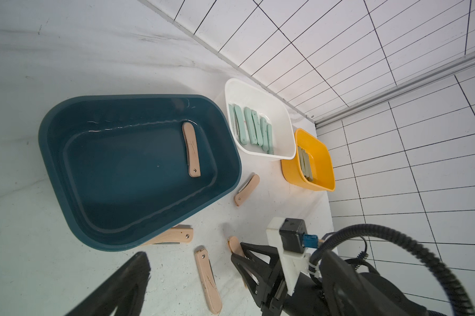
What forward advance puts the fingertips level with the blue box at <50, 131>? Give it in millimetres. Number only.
102
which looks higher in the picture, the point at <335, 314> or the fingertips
the fingertips
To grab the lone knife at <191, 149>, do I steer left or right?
left
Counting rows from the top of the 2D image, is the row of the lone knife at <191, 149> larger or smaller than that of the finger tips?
smaller
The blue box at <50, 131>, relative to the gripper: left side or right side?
left
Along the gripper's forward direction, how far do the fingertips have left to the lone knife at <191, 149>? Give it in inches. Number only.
9.2
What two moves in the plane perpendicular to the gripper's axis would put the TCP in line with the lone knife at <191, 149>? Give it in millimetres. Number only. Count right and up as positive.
-70, -44
